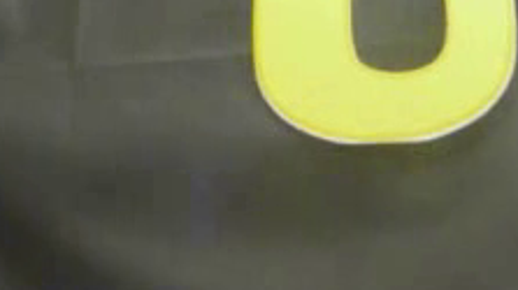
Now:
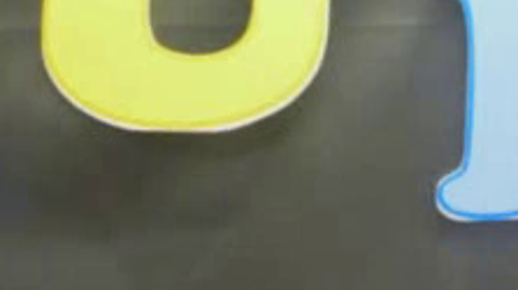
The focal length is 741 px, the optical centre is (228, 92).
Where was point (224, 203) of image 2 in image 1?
[431, 206]
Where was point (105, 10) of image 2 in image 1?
[311, 35]
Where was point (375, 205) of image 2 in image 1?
out of view
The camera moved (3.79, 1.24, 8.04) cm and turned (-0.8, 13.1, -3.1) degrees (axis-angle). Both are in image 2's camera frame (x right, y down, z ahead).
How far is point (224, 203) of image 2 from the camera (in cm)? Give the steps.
Same point in image 1: (431, 206)
Lens distortion: too large to triangulate
Depth by eye ≈ 75.6 cm
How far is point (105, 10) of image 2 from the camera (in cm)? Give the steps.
Same point in image 1: (311, 35)
Lens distortion: too large to triangulate
Depth by eye ≈ 80.0 cm
